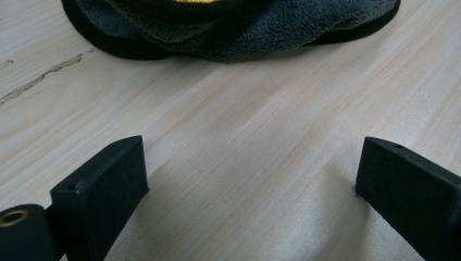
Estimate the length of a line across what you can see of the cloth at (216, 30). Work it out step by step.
True size ~ 18.2 cm
Edges: (77, 30), (376, 30)
Size in pixels = 376 - 77 = 299 px
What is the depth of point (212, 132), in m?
0.113
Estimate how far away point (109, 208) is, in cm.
6.5
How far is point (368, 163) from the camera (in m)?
0.082
